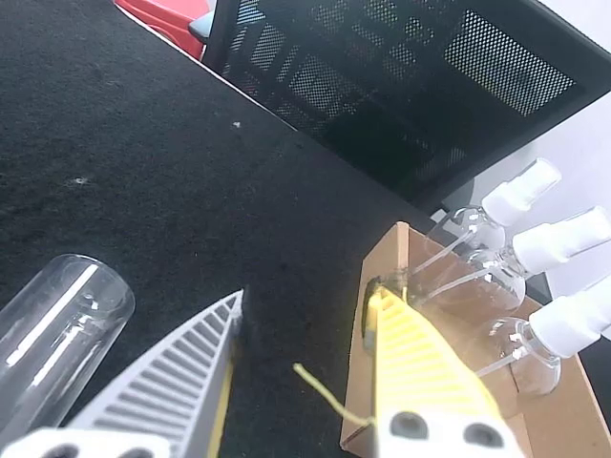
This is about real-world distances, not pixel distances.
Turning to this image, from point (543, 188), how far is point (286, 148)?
205 millimetres

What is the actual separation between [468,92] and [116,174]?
46.0cm

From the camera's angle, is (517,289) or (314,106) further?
(314,106)

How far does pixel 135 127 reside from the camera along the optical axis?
0.986 feet

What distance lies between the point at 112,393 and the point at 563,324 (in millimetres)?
189

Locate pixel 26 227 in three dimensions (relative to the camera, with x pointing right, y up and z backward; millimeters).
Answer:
(-132, -2, -213)

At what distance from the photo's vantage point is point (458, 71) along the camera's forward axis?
540 millimetres

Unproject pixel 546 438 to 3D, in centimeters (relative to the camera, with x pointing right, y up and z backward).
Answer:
(16.9, -14.6, -29.2)

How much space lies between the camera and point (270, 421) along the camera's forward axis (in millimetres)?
212

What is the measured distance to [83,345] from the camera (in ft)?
0.606

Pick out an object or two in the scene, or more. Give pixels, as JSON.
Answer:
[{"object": "cardboard box", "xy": [366, 382]}]

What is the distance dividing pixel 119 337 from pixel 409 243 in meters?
0.201

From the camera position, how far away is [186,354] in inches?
3.89

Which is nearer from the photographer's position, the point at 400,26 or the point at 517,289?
the point at 517,289

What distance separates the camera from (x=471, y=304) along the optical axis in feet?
0.883

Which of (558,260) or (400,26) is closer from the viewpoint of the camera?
(558,260)

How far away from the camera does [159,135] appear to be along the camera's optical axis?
0.307 metres

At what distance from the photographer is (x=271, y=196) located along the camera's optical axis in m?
0.327
